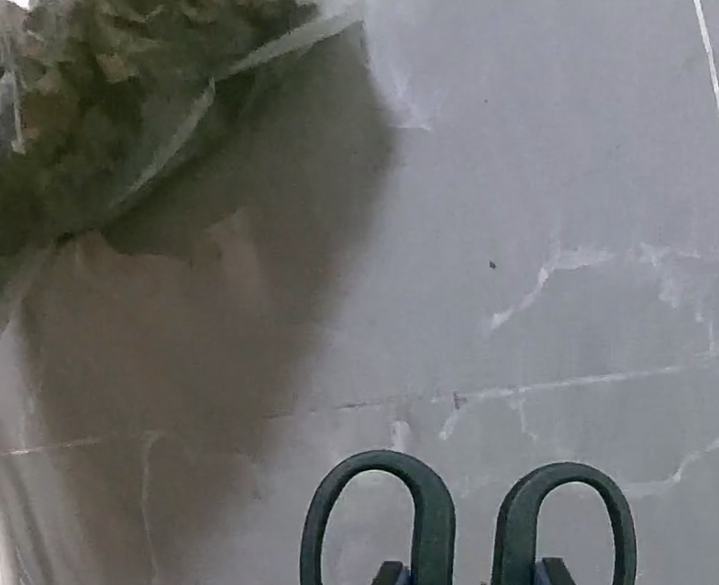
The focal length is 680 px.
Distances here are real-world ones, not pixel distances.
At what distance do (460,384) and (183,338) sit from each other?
0.547ft

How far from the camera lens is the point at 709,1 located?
0.244 m

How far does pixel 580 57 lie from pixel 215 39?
0.151 m

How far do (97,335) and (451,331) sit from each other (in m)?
0.236

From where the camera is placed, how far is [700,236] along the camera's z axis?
0.876ft

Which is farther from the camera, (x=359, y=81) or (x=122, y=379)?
(x=122, y=379)

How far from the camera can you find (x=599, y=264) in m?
0.288

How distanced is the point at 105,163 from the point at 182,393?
178mm

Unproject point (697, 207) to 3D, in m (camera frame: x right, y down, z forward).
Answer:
(0.142, -0.041, 0.265)

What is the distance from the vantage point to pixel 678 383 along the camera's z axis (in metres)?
0.283

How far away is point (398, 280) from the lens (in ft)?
1.080

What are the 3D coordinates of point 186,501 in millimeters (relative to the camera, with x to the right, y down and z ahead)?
(-116, 132, 423)

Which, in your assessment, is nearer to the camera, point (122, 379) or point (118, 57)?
point (118, 57)

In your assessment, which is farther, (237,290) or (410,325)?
(237,290)

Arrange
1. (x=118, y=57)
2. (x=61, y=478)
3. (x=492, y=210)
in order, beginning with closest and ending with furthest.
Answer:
(x=118, y=57) < (x=492, y=210) < (x=61, y=478)

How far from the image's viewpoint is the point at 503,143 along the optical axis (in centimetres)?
29.5

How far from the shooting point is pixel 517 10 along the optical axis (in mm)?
279

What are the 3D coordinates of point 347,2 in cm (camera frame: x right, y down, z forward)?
(-0.9, -11.9, 26.3)

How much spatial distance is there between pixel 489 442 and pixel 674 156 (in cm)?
16.4

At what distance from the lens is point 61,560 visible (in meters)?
0.507

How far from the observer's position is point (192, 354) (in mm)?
391

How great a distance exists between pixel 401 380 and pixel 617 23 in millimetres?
199

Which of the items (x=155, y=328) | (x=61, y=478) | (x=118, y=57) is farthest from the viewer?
(x=61, y=478)
